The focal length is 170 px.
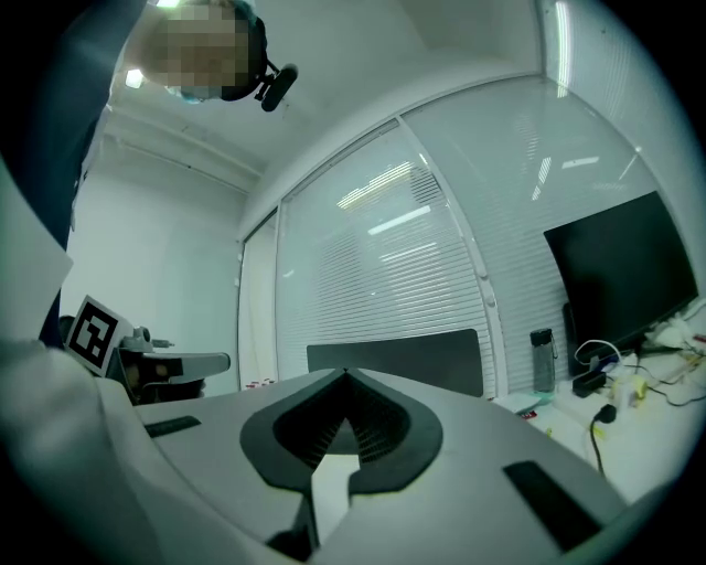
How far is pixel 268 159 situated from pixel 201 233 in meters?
1.47

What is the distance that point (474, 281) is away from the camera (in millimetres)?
514

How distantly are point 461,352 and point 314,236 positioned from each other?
1.02m

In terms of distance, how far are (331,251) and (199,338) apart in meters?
1.62

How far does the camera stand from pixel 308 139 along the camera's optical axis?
4.870 feet

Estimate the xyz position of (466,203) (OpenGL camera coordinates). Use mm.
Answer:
(475, 337, -562)

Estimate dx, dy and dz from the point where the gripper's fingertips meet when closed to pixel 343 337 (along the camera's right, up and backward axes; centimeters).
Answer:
(-2.7, -20.3, -69.1)

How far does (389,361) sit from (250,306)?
5.627 ft

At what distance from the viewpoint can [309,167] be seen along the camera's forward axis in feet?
4.20

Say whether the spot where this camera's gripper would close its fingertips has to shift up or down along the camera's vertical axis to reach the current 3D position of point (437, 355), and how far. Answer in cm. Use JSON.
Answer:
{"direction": "down", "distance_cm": 19.1}

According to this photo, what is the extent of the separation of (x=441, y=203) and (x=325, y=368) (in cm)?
94.7

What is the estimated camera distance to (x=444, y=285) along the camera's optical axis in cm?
57.9

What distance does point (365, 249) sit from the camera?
0.82 m

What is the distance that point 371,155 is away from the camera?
936mm

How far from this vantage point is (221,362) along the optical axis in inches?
6.82

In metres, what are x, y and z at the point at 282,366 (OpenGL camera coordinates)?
(-0.463, -0.558, -1.025)

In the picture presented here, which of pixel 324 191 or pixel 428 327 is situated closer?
pixel 428 327

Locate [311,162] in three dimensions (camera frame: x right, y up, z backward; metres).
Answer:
(-0.352, 1.111, -1.281)

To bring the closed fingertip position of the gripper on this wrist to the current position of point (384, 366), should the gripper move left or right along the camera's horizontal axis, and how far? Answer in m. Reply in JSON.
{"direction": "right", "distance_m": 0.142}

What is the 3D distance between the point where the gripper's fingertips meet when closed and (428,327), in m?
0.57

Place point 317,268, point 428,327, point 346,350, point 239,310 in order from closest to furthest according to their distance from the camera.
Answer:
point 428,327 → point 346,350 → point 317,268 → point 239,310

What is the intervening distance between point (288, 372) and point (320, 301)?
53.8 cm

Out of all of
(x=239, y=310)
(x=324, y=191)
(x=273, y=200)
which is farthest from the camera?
(x=239, y=310)

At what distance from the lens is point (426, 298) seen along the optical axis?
2.000 ft

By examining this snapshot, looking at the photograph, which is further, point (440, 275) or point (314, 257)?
point (314, 257)

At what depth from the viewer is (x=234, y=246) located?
1878mm

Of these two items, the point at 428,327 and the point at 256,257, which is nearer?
the point at 428,327
